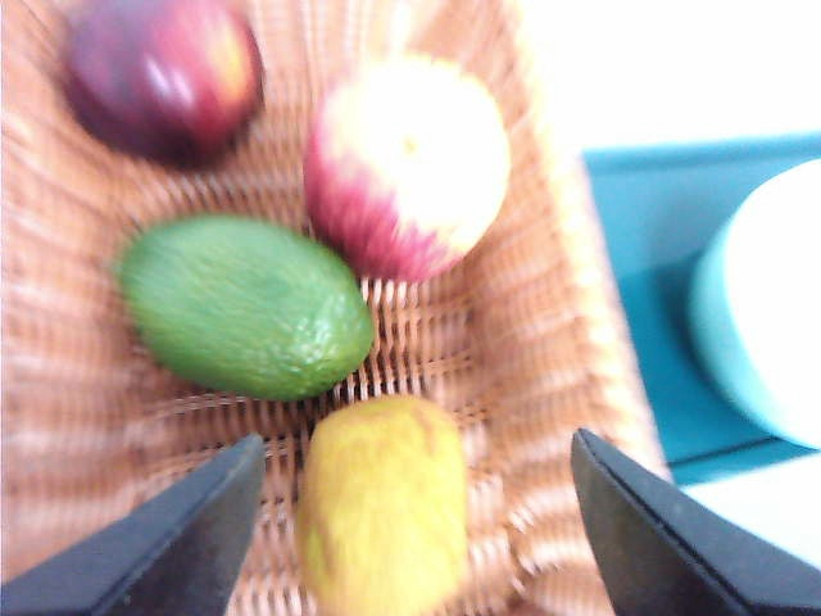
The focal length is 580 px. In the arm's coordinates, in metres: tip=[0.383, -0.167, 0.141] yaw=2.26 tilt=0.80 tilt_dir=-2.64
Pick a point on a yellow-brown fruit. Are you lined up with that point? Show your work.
Yellow-brown fruit: at (381, 502)
Going straight down, the gripper lands at: (389, 483)
Error right in the picture ~ -0.002 m
Error up in the picture ~ -0.004 m
Picture right, in the arm's axes = (cos(yaw), sin(yaw)) = (cos(2.26), sin(2.26)) = (-0.636, 0.772)
Picture up, in the arm's axes = (-sin(yaw), cos(yaw)) = (-0.772, -0.636)
Move = error right * picture right + error up * picture up = -0.002 * (-0.636, 0.772) + (-0.004) * (-0.772, -0.636) = (0.004, 0.001) m
New position = tip + move = (0.383, -0.167) + (0.004, 0.001) = (0.387, -0.166) m
Length of the move = sqrt(0.004**2 + 0.001**2) = 0.004 m
Lined up (within 0.02 m)? 0.004 < 0.02, so yes
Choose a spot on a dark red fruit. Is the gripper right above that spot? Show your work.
Dark red fruit: at (160, 77)
Going straight down, the gripper lands at: (389, 483)
Error right in the picture ~ -0.079 m
Error up in the picture ~ 0.122 m
Picture right, in the arm's axes = (cos(yaw), sin(yaw)) = (cos(2.26), sin(2.26)) = (-0.636, 0.772)
Picture up, in the arm's axes = (-sin(yaw), cos(yaw)) = (-0.772, -0.636)
Move = error right * picture right + error up * picture up = -0.079 * (-0.636, 0.772) + 0.122 * (-0.772, -0.636) = (-0.044, -0.139) m
New position = tip + move = (0.383, -0.167) + (-0.044, -0.139) = (0.339, -0.306) m
Length of the move = sqrt((-0.044)**2 + (-0.139)**2) = 0.146 m
Lined up (within 0.02 m)? 0.146 >= 0.02, so no
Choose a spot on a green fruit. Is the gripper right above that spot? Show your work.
Green fruit: at (245, 309)
Going straight down, the gripper lands at: (389, 483)
Error right in the picture ~ -0.046 m
Error up in the picture ~ 0.050 m
Picture right, in the arm's axes = (cos(yaw), sin(yaw)) = (cos(2.26), sin(2.26)) = (-0.636, 0.772)
Picture up, in the arm's axes = (-sin(yaw), cos(yaw)) = (-0.772, -0.636)
Move = error right * picture right + error up * picture up = -0.046 * (-0.636, 0.772) + 0.050 * (-0.772, -0.636) = (-0.009, -0.067) m
New position = tip + move = (0.383, -0.167) + (-0.009, -0.067) = (0.374, -0.234) m
Length of the move = sqrt((-0.009)**2 + (-0.067)**2) = 0.068 m
Lined up (within 0.02 m)? 0.068 >= 0.02, so no
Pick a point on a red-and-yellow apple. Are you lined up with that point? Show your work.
Red-and-yellow apple: at (404, 168)
Going straight down, the gripper lands at: (389, 483)
Error right in the picture ~ -0.002 m
Error up in the picture ~ 0.092 m
Picture right, in the arm's axes = (cos(yaw), sin(yaw)) = (cos(2.26), sin(2.26)) = (-0.636, 0.772)
Picture up, in the arm's axes = (-sin(yaw), cos(yaw)) = (-0.772, -0.636)
Move = error right * picture right + error up * picture up = -0.002 * (-0.636, 0.772) + 0.092 * (-0.772, -0.636) = (-0.070, -0.060) m
New position = tip + move = (0.383, -0.167) + (-0.070, -0.060) = (0.313, -0.227) m
Length of the move = sqrt((-0.070)**2 + (-0.060)**2) = 0.092 m
Lined up (within 0.02 m)? 0.092 >= 0.02, so no
